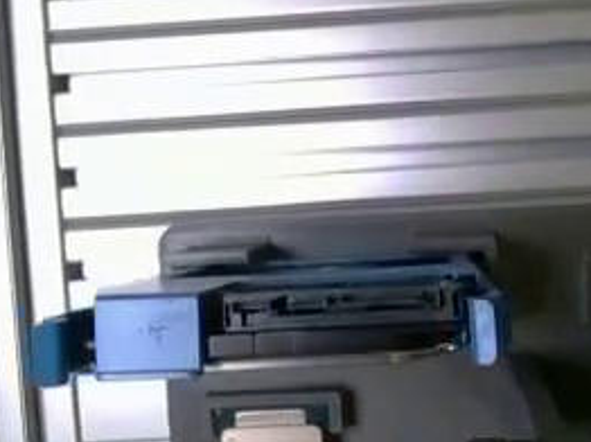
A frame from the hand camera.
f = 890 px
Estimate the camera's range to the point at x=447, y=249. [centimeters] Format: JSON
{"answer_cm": 34.3}
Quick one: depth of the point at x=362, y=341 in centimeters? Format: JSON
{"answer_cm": 22.2}
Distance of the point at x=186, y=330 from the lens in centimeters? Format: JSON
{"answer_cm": 22.4}
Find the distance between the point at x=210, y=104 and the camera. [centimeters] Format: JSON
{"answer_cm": 38.6}
